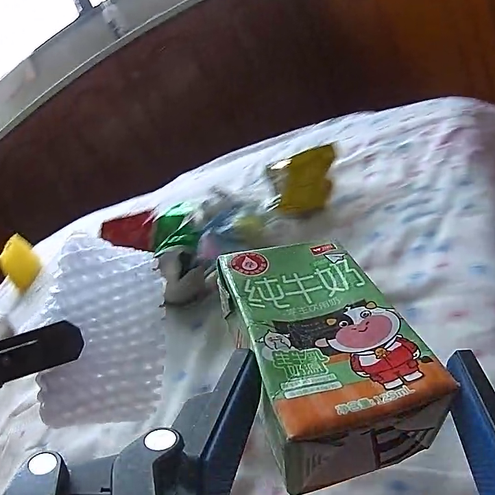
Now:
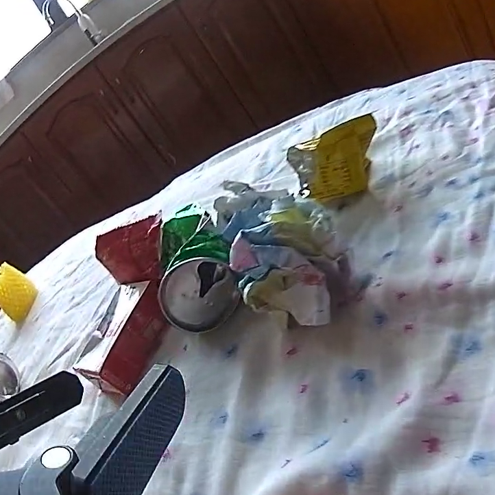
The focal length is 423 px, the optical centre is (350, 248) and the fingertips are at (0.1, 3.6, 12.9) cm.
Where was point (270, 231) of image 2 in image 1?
[231, 232]
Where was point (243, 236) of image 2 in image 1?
[211, 234]
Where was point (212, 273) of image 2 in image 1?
[190, 261]
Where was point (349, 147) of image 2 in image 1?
[315, 169]
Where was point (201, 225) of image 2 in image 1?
[185, 222]
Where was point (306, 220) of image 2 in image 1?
[262, 225]
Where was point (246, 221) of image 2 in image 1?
[221, 222]
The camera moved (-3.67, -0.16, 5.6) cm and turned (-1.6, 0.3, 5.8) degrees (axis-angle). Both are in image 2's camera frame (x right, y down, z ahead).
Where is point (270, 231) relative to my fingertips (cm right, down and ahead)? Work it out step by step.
Same point in image 1: (231, 232)
Lens distortion: too large to triangulate
Estimated depth: about 20.2 cm
Right of the camera = (x - centre x) * depth / focal length = (270 - 350) * 20.2 / 423 = -3.8 cm
Down from the camera = (y - centre y) * depth / focal length = (231 - 248) * 20.2 / 423 = -0.8 cm
From the fingertips = (right, down, depth) - fingertips = (-3.8, -0.8, 20.2) - (0.1, 3.6, 12.9) = (-3.9, -4.4, 7.3) cm
Would the fingertips close on that exact spot? no
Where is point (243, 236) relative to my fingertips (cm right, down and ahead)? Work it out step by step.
Same point in image 1: (211, 234)
Lens distortion: too large to triangulate
Estimated depth: about 20.4 cm
Right of the camera = (x - centre x) * depth / focal length = (243 - 350) * 20.4 / 423 = -5.2 cm
Down from the camera = (y - centre y) * depth / focal length = (236 - 248) * 20.4 / 423 = -0.6 cm
From the fingertips = (right, down, depth) - fingertips = (-5.2, -0.6, 20.4) - (0.1, 3.6, 12.9) = (-5.3, -4.2, 7.5) cm
Would the fingertips close on that exact spot? no
